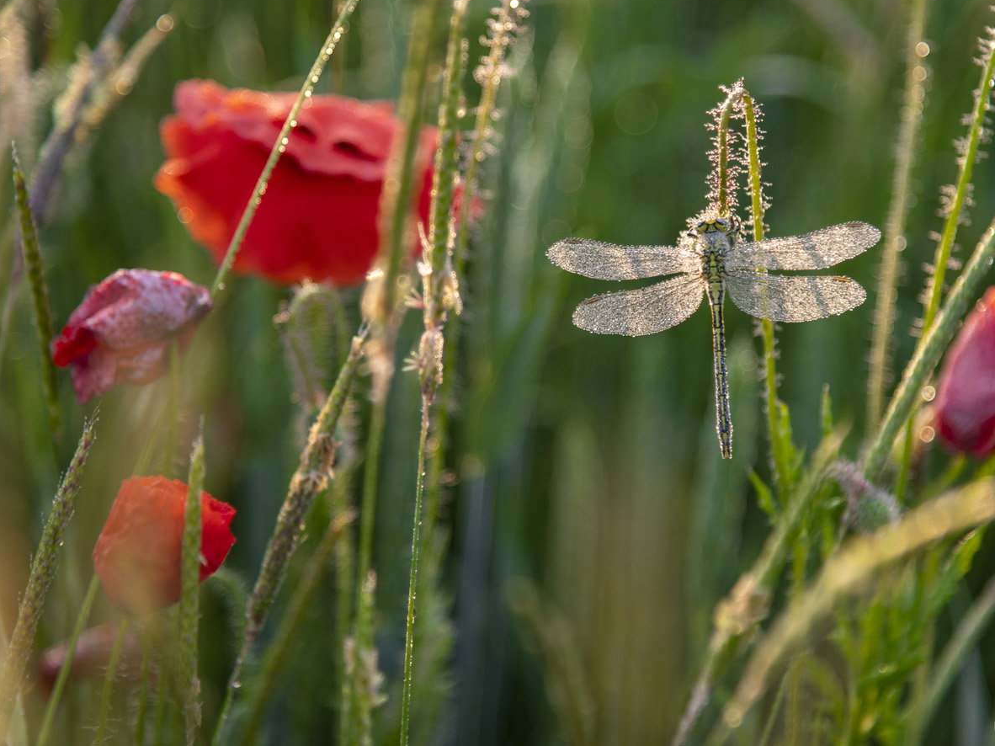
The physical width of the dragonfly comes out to 0.06 meters.
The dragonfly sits 0.29 meters from the camera.
